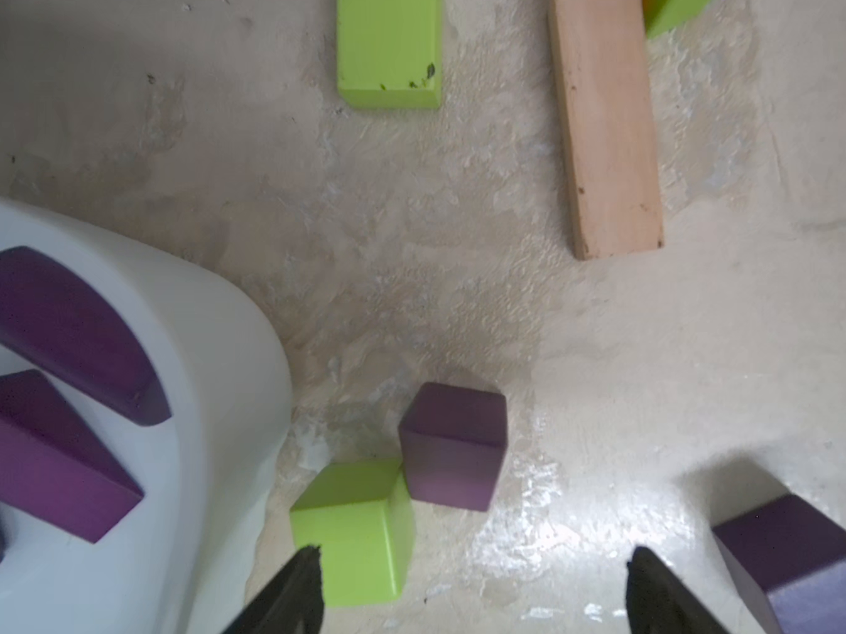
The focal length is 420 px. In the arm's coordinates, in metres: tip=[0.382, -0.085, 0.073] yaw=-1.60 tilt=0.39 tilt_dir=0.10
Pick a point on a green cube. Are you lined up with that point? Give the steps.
Green cube: pixel (353, 528)
Spot straight below the gripper: (483, 495)
Gap right in the image ≈ -0.038 m
Gap up in the image ≈ -0.006 m
Image right, in the arm's axes = (cos(yaw), sin(yaw)) = (cos(-1.60), sin(-1.60)) = (-0.029, -1.000)
Image up, in the arm's axes = (-sin(yaw), cos(yaw)) = (1.000, -0.029)
Move = gap right * image right + gap up * image up = -0.038 * (-0.029, -1.000) + (-0.006) * (1.000, -0.029) = (-0.005, 0.038) m
New position = tip + move = (0.382, -0.085) + (-0.005, 0.038) = (0.377, -0.047) m
Distance to move = sqrt((-0.005)^2 + 0.038^2) = 0.038 m
Lined up (within 0.02 m)? 0.038 >= 0.02, so no
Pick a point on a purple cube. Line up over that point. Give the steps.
Purple cube: pixel (453, 446)
Spot straight below the gripper: (483, 495)
Gap right in the image ≈ -0.008 m
Gap up in the image ≈ 0.020 m
Image right, in the arm's axes = (cos(yaw), sin(yaw)) = (cos(-1.60), sin(-1.60)) = (-0.029, -1.000)
Image up, in the arm's axes = (-sin(yaw), cos(yaw)) = (1.000, -0.029)
Move = gap right * image right + gap up * image up = -0.008 * (-0.029, -1.000) + 0.020 * (1.000, -0.029) = (0.020, 0.007) m
New position = tip + move = (0.382, -0.085) + (0.020, 0.007) = (0.402, -0.078) m
Distance to move = sqrt(0.020^2 + 0.007^2) = 0.021 m
Lined up before moving (within 0.02 m)? 0.021 >= 0.02, so no
